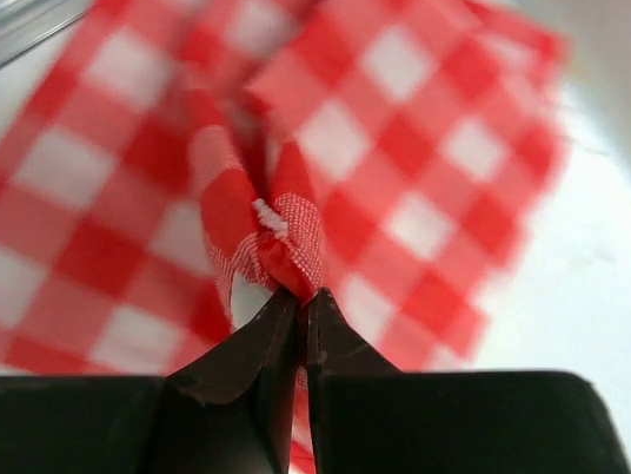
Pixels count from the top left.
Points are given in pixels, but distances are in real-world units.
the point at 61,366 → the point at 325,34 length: 225mm
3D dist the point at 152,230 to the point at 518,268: 228mm
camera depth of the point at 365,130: 274mm
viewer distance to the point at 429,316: 275mm
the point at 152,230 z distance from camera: 240mm
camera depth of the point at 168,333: 238mm
